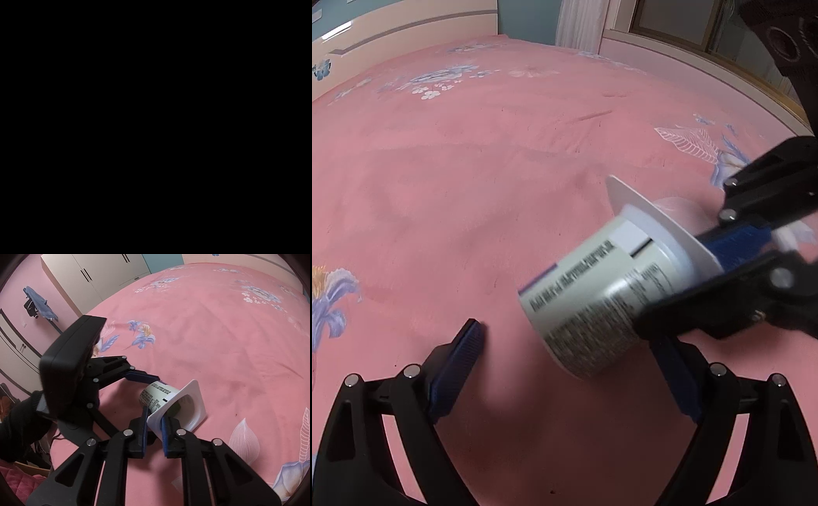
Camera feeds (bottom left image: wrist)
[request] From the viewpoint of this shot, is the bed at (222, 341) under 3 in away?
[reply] no
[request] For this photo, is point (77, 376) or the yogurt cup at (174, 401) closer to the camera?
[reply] point (77, 376)
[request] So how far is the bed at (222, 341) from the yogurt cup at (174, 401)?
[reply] about 17.0 cm
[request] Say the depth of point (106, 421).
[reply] about 11.3 cm
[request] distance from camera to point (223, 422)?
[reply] about 12.6 cm
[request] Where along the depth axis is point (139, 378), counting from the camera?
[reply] about 18.5 cm
